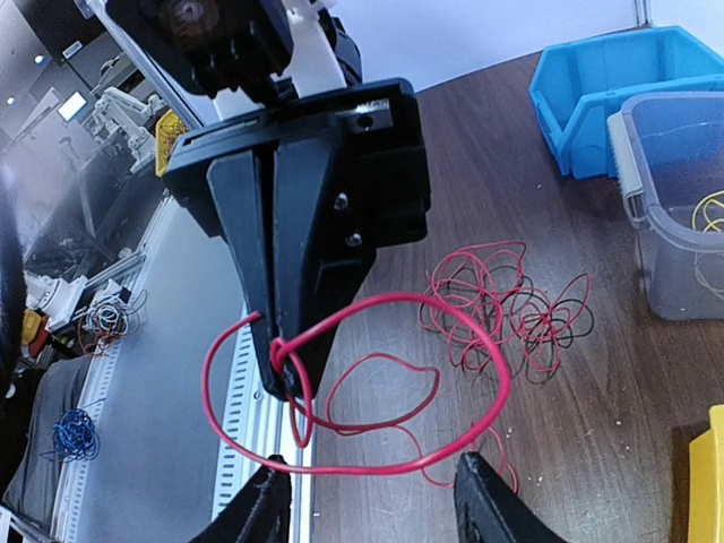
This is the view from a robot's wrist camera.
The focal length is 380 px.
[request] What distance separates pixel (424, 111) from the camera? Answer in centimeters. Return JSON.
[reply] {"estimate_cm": 63}
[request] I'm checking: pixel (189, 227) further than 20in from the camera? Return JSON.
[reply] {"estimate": true}
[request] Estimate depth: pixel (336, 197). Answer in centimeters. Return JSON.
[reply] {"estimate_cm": 12}
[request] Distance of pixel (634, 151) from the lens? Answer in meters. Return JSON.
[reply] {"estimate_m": 0.22}
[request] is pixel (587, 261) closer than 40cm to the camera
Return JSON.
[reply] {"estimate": true}
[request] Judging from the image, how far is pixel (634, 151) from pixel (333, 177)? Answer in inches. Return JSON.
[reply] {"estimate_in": 9}
